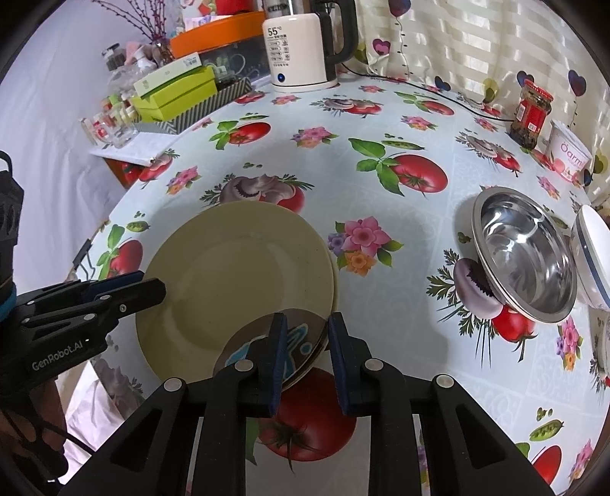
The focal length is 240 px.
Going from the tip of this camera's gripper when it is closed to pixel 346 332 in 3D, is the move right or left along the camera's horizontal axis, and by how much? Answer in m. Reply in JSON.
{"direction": "right", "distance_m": 0.018}

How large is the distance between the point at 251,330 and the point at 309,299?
40 millimetres

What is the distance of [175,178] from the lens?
0.278 metres

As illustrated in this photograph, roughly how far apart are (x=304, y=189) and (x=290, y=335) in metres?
0.150

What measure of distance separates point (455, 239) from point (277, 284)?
0.514ft

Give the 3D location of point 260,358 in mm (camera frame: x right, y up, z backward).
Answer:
(-17, -38, -85)

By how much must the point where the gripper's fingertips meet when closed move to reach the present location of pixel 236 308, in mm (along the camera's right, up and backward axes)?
(-45, 5, -16)

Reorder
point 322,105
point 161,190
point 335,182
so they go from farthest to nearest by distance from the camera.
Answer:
point 322,105 → point 161,190 → point 335,182

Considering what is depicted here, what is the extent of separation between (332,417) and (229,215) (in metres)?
0.159

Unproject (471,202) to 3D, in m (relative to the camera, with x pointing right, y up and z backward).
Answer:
(0.173, 0.059, -0.195)

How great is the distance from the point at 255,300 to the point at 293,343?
40 mm

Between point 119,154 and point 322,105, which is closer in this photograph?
point 322,105

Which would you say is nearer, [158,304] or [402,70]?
[158,304]

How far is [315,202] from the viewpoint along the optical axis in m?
0.214

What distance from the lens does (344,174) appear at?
23.1 cm

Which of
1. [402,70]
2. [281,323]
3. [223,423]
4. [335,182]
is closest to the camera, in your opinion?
[223,423]

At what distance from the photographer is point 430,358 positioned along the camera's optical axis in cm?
13.2

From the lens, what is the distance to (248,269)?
15.6cm

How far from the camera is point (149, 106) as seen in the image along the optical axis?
35.4 centimetres

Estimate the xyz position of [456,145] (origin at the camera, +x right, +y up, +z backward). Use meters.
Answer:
(0.212, 0.160, -0.249)

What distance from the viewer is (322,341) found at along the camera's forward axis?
11.9 centimetres

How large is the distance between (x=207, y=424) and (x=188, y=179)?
29.6 cm

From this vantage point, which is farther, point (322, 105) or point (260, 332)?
point (322, 105)

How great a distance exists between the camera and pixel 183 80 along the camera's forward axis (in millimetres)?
330

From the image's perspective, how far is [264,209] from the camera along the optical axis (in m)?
0.165

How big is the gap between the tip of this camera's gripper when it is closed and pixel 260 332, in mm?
29

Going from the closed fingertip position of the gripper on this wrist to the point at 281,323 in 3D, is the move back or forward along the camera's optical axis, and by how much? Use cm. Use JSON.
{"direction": "back", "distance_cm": 1.9}
